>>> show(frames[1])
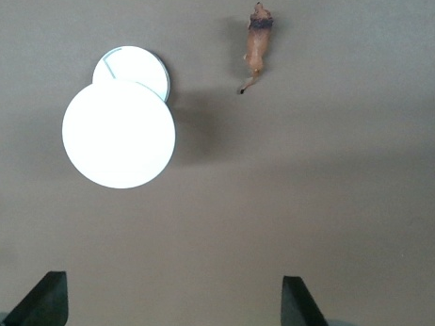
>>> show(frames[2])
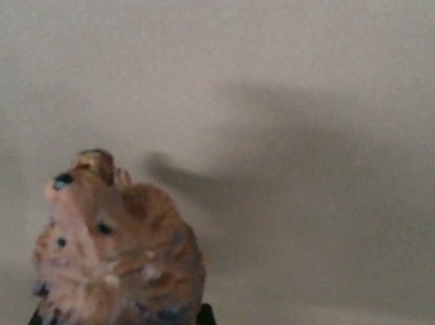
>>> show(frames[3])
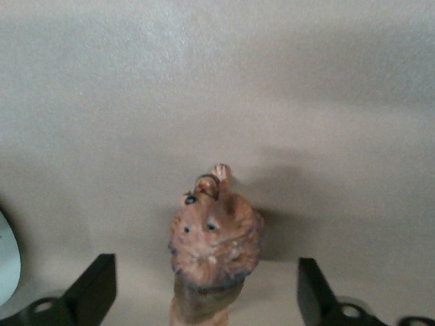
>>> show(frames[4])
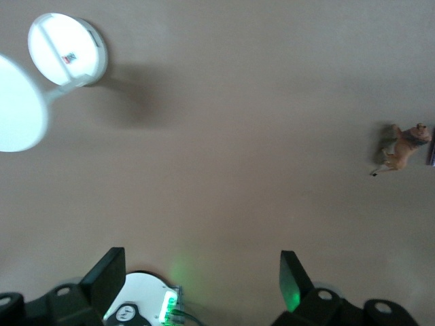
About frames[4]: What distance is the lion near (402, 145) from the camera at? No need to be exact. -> 47 centimetres
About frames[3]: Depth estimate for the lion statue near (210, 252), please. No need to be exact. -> 11 centimetres
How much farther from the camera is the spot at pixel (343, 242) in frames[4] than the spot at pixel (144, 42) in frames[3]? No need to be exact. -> 47 centimetres
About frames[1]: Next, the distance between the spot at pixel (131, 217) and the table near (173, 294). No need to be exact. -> 17 centimetres
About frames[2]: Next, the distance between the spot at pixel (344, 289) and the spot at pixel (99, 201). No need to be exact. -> 10 centimetres
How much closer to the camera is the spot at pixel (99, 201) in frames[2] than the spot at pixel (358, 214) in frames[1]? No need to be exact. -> 54 centimetres
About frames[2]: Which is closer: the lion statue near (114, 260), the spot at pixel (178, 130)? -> The lion statue near (114, 260)
